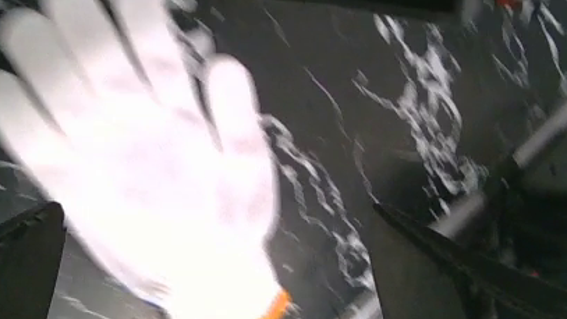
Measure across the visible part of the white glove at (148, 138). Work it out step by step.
Physical size ≈ 22.6 cm
Edge pixels: (40, 5), (285, 307)
Size in the image = sqrt((285 - 40)^2 + (307 - 5)^2) = 389 px
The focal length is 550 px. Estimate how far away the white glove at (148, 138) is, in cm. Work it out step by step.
Distance from the camera = focal length * physical size / size in the image = 550 * 22.6 / 389 = 32.0 cm
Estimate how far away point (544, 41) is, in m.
0.449
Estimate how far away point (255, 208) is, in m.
0.327
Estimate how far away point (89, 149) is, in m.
0.292
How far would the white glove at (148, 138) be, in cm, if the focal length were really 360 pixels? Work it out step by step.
Distance from the camera = focal length * physical size / size in the image = 360 * 22.6 / 389 = 20.9 cm
